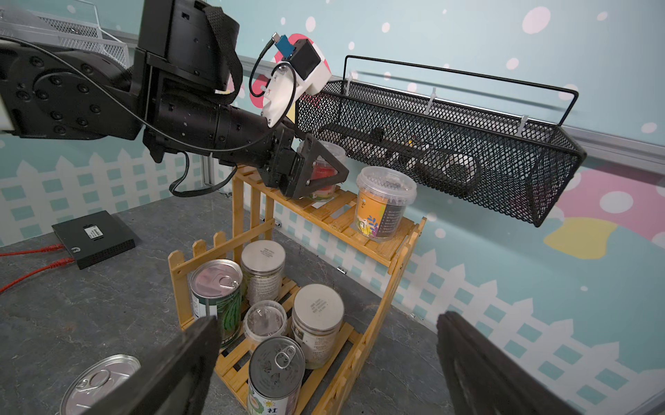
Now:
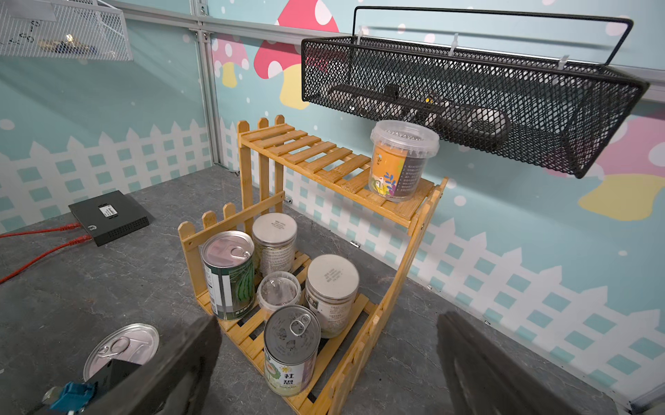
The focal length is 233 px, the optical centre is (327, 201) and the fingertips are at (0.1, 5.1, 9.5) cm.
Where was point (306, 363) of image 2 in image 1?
[289, 397]
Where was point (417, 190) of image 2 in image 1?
[398, 230]
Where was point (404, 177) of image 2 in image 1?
[385, 221]
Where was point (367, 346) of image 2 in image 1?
[350, 379]
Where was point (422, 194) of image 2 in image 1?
[402, 234]
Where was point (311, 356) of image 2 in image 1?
[295, 389]
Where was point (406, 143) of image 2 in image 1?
[387, 192]
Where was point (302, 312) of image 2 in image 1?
[288, 344]
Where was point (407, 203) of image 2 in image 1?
[388, 243]
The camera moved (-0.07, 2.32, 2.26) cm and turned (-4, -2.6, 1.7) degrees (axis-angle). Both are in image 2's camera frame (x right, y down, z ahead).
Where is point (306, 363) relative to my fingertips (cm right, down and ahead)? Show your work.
Same point in image 1: (289, 397)
Lens distortion: small
With the camera's turn undone = (289, 397) rotated by (4, 2.6, -1.7) degrees = (307, 371)
Disparity in y = 371 - 363 = 8 px, too small to triangulate
Depth ≈ 29.0 cm
Right of the camera ≈ -2.7 cm
Down from the camera ≈ 19.0 cm
From the fingertips = (right, down, depth) - fingertips = (-2.7, 19.0, 29.0) - (0.1, 5.1, 9.5) = (-2.8, 13.9, 19.5) cm
Between the fingers? no
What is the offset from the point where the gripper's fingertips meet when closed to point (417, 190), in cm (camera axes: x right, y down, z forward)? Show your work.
Same point in image 1: (398, 230)
Lens distortion: small, but non-square pixels can throw off triangulation
Depth ≈ 28.9 cm
Right of the camera ≈ 11.2 cm
Down from the camera ≈ -1.2 cm
From the fingertips = (right, down, depth) - fingertips = (11.2, -1.2, 28.9) - (0.1, 5.1, 9.5) = (11.1, -6.3, 19.4) cm
Between the fingers? no
